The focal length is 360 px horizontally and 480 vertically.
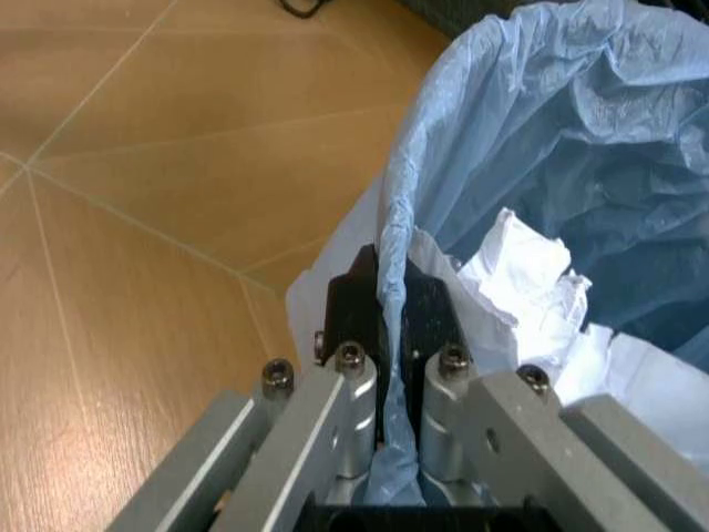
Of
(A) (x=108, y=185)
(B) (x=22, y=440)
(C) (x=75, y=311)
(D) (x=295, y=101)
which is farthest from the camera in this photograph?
(D) (x=295, y=101)

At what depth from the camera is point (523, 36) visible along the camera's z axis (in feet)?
0.40

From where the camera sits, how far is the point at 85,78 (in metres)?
0.37

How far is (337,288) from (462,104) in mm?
64

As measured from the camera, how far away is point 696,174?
15.2cm

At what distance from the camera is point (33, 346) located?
26.2cm

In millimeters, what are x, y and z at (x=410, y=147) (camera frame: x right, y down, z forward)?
(16, -25, 99)

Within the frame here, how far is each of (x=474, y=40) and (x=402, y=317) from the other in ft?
0.23

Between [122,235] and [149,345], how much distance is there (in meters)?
0.08

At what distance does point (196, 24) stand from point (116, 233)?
10.32 inches

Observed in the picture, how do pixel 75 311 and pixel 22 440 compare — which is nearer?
pixel 22 440

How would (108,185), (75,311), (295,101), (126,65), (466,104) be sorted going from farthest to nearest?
(295,101) → (126,65) → (108,185) → (75,311) → (466,104)

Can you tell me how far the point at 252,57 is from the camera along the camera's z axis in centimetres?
48.2

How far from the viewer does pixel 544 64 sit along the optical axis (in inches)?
5.25

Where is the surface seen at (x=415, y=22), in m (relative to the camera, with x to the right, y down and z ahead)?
(0.129, -0.364, 0.708)

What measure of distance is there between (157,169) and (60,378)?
169mm

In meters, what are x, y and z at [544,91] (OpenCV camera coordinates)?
(0.076, -0.052, 0.139)

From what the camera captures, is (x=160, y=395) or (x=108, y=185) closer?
(x=160, y=395)

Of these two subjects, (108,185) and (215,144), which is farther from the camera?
(215,144)

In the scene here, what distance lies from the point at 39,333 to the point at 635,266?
0.39m

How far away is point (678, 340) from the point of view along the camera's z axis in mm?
181

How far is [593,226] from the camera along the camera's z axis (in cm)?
18.1

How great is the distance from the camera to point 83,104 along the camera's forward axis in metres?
0.36
